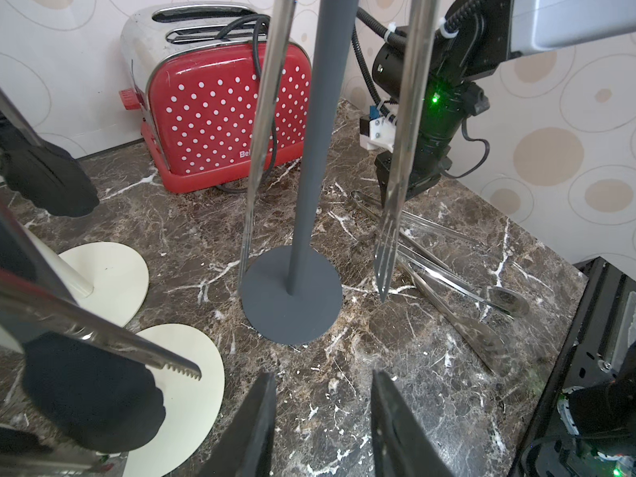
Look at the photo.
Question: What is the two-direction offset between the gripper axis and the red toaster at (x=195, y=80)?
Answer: left 15.7 cm; up 9.7 cm

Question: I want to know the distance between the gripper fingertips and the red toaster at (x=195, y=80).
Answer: 36.7 cm

